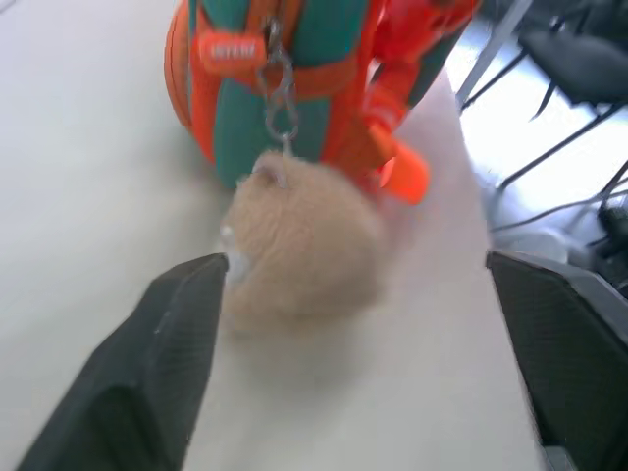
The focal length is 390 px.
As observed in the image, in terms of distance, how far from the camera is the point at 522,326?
86mm

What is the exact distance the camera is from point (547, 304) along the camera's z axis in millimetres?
77

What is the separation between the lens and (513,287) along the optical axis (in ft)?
0.30

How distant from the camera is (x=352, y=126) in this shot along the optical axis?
0.615 feet

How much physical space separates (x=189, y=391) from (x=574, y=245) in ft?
1.50

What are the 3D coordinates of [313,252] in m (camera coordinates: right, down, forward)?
(0.000, 0.005, 0.131)

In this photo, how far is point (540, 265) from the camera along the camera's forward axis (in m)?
0.08

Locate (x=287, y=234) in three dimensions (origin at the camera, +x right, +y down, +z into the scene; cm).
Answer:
(-0.9, -0.1, 13.0)

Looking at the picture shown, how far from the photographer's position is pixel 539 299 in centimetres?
8.0

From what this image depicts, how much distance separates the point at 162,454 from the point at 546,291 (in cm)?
7.7

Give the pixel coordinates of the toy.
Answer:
(299,240)

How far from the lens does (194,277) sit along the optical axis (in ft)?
0.26

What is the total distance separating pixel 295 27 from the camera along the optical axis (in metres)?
0.14

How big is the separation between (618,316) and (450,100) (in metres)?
0.37
